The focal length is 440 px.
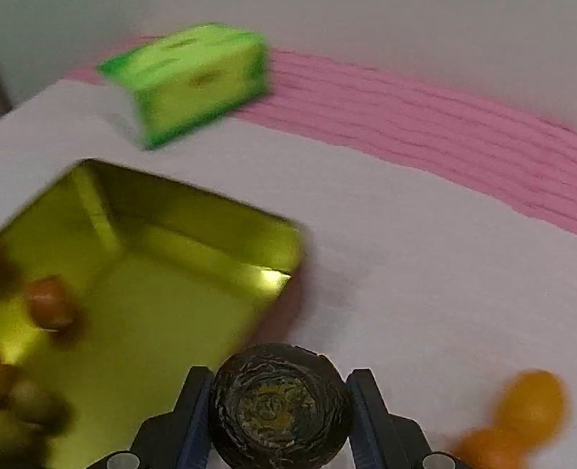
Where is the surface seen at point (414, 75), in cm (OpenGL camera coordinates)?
(12.7, 16.1, -41.4)

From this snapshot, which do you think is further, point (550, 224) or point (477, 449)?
point (550, 224)

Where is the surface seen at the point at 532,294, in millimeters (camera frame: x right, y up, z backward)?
(143, -33, -229)

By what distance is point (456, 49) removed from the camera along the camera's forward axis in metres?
0.371

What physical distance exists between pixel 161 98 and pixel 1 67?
3.088ft

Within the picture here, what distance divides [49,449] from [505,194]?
1.074 ft

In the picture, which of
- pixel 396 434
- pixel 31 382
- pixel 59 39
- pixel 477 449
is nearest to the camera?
pixel 396 434

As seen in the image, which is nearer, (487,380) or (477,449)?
(477,449)

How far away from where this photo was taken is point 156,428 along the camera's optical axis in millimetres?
86

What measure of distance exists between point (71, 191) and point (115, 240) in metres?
0.046

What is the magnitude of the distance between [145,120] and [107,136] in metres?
0.067

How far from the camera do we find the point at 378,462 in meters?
0.076

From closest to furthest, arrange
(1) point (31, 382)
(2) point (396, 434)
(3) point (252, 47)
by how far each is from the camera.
(2) point (396, 434), (1) point (31, 382), (3) point (252, 47)

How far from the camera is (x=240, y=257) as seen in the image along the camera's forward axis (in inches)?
10.21

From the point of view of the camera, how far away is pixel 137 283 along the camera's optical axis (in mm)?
253

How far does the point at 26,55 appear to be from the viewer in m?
0.820

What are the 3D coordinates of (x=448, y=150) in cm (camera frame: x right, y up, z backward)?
(12.7, 6.8, -33.0)

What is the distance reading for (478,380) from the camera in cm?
19.7

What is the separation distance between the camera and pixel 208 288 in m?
0.247

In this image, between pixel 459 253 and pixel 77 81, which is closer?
pixel 459 253

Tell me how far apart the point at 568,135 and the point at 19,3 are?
38.45 inches

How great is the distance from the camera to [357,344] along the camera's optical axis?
21.7 centimetres

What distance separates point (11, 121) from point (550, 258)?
1.828ft
